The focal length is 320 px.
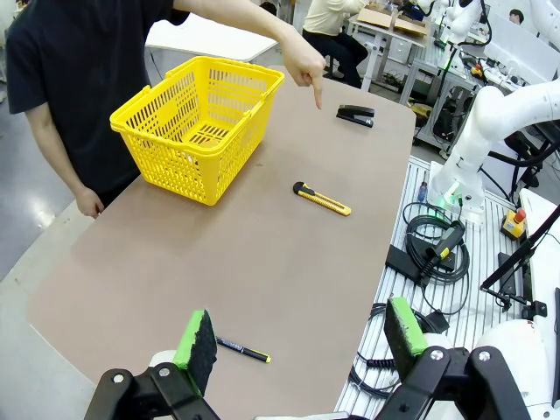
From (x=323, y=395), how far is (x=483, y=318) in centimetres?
55.5

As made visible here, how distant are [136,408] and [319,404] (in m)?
0.443

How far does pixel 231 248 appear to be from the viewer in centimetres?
61.6

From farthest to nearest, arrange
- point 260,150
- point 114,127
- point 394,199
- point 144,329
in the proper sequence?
1. point 260,150
2. point 394,199
3. point 114,127
4. point 144,329

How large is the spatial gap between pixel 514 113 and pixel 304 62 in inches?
23.18

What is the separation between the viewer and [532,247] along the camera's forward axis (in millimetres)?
533

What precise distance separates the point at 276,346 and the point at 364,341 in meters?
0.258

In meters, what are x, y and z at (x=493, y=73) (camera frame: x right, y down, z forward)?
(1.654, -1.081, 1.875)

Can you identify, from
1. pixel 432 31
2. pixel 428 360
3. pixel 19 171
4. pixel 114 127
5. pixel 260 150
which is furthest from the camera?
pixel 432 31

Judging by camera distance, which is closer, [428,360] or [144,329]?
[428,360]

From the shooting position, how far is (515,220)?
34.09 inches

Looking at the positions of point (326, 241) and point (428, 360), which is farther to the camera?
point (326, 241)

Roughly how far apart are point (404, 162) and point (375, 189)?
171mm

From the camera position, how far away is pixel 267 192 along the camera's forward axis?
721mm

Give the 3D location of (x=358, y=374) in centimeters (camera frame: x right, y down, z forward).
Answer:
(17.0, 34.7, 60.6)

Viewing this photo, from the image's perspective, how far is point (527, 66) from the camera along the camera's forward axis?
64.63 inches

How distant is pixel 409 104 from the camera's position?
2507 mm

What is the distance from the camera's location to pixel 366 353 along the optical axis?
2.106ft

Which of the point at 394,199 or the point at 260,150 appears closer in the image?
the point at 394,199

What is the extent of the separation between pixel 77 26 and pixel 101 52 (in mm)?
95

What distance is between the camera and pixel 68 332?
0.457m

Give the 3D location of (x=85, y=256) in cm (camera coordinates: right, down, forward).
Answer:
(-39.7, 9.0, 56.0)

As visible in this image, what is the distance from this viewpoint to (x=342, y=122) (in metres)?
0.945
